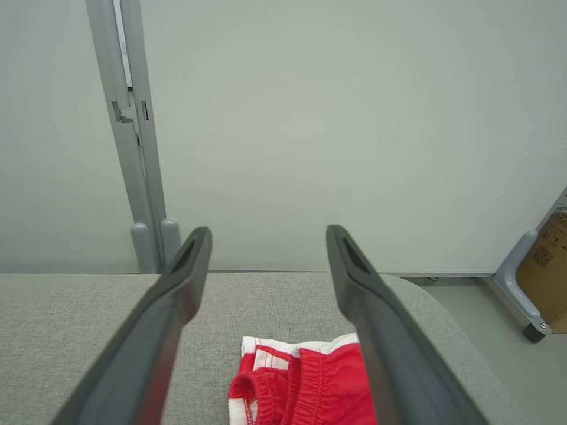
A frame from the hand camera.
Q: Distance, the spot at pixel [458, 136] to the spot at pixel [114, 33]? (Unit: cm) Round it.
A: around 56 centimeters
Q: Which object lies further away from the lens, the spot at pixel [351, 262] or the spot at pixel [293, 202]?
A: the spot at pixel [293, 202]
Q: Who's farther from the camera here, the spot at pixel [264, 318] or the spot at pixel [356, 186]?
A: the spot at pixel [356, 186]
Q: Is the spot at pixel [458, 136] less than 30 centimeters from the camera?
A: no
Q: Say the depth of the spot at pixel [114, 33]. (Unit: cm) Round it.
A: around 39 centimeters
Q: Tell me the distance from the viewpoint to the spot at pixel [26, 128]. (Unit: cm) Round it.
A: around 44 centimeters
